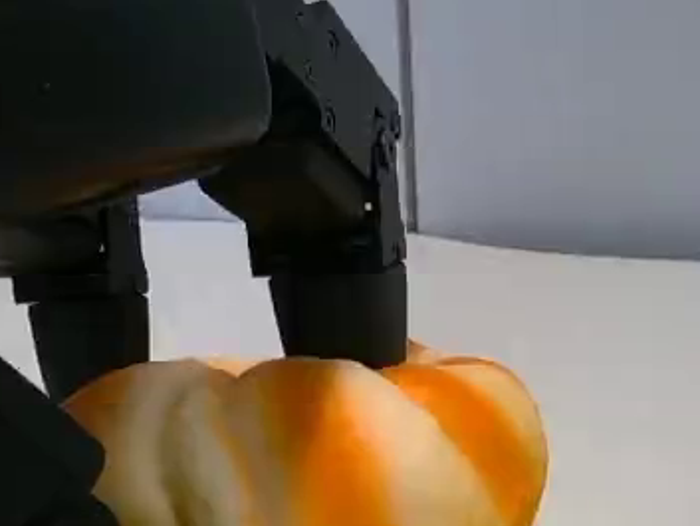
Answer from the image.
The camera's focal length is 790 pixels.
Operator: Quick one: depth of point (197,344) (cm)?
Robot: The depth is 37.4 centimetres.
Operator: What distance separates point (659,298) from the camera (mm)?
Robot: Looks like 394 millimetres.
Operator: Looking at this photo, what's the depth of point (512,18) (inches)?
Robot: Close to 16.5 inches.
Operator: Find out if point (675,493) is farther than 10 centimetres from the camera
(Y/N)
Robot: Y
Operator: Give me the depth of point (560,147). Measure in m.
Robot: It's about 0.442 metres away.
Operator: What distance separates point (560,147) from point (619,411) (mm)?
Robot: I'd say 182 millimetres.
